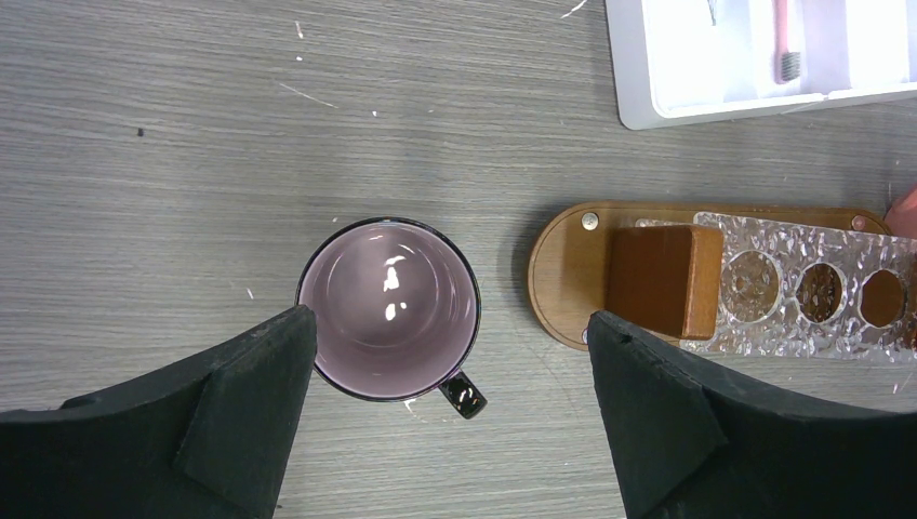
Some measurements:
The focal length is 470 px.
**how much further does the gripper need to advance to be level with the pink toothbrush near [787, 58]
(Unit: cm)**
about 26.5 cm

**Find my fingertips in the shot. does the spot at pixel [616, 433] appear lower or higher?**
lower

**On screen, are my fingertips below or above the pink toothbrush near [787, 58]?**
below

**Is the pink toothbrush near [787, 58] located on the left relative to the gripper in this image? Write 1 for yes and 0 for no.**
0

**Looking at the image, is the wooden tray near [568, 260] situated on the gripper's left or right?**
right

